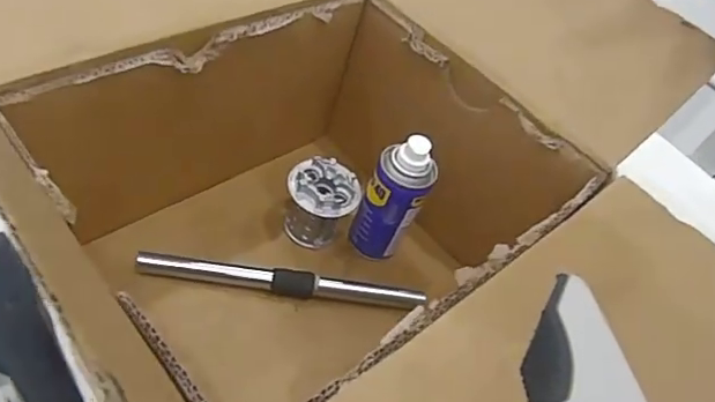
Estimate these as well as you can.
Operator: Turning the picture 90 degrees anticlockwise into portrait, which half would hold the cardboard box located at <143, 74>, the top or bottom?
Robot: Bottom
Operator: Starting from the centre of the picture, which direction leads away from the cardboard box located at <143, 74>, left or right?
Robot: Right
